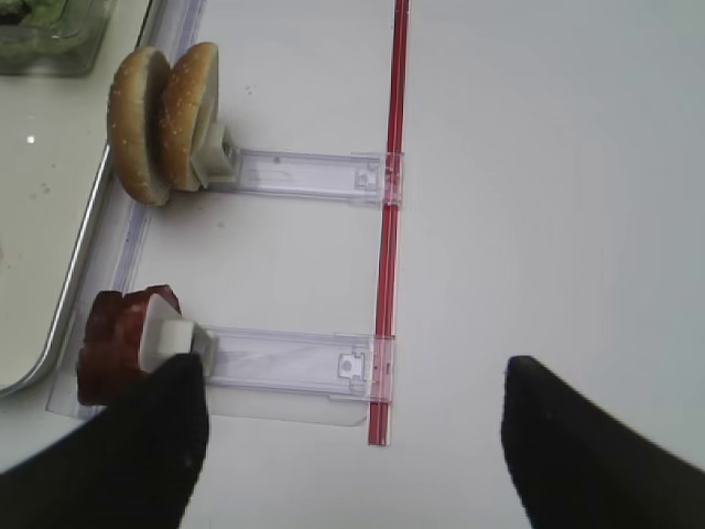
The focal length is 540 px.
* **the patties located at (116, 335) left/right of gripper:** left
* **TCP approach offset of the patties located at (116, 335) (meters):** 0.13
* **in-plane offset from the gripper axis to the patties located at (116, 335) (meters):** 0.12 left / 0.06 down
